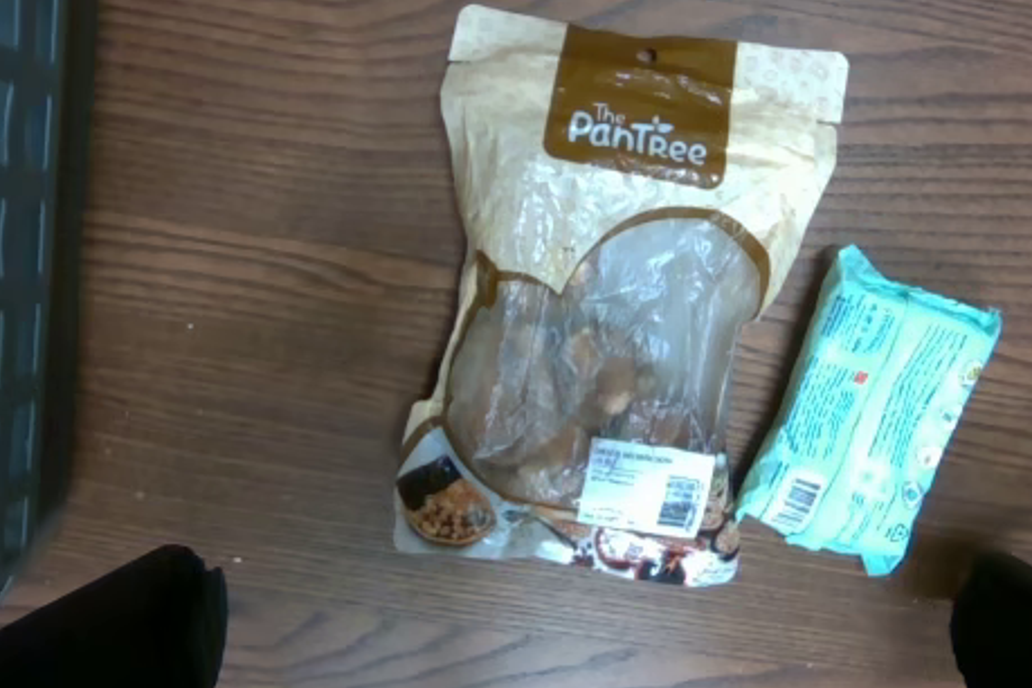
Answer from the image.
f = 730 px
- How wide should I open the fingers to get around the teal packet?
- 2.8 inches
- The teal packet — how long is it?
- 4.6 inches
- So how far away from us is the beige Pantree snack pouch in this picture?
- 11.0 inches
